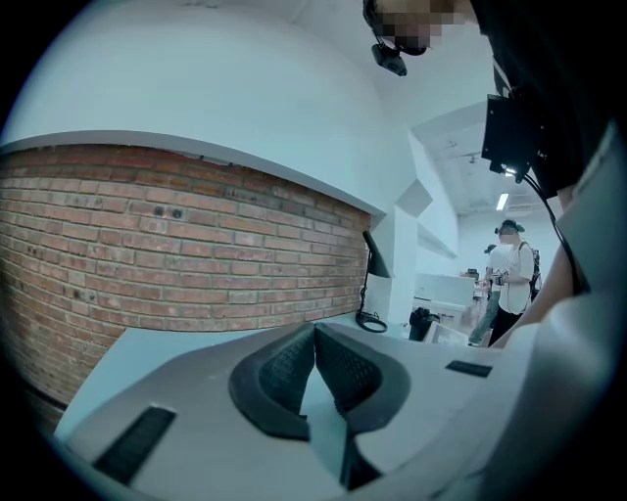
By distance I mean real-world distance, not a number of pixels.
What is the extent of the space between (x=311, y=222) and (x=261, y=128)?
45.8 centimetres

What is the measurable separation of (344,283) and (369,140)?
3.117 ft

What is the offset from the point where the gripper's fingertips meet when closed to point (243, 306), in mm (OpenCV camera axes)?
(-289, 179, 426)

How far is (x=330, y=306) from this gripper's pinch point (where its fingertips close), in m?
0.740

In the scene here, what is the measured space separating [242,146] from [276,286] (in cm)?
55.5

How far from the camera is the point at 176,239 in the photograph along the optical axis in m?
0.406

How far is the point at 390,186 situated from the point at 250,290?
3.302 feet

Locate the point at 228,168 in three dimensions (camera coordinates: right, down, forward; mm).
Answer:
(-338, -320, 498)

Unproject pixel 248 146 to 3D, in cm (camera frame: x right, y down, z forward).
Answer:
(-22.2, -34.9, 41.8)

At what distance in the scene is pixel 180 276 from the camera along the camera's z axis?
1.352 feet

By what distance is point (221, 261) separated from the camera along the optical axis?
1.630 ft

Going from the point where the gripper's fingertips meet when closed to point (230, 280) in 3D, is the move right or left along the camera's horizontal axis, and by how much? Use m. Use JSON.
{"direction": "left", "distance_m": 0.324}

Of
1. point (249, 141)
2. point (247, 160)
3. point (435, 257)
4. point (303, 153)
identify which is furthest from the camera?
point (435, 257)

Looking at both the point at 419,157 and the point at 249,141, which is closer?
the point at 249,141

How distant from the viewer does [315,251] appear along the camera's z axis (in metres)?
0.735

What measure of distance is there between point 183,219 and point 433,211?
231.4cm

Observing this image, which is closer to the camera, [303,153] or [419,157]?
[303,153]

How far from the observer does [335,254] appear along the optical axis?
81.0 cm

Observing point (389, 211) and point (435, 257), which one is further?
point (435, 257)

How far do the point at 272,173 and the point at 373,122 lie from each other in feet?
3.149

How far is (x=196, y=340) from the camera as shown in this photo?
0.386 meters

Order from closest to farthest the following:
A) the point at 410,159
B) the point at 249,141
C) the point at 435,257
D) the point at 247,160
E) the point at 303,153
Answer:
the point at 249,141 → the point at 247,160 → the point at 303,153 → the point at 410,159 → the point at 435,257

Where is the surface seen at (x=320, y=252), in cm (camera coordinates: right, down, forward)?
(3.6, 2.1, 75.2)

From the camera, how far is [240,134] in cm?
39.9

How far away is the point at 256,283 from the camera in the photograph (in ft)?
1.866

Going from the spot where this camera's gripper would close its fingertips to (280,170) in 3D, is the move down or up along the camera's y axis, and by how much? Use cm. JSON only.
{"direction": "up", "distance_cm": 35.7}

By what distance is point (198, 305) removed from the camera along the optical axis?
1.446 feet
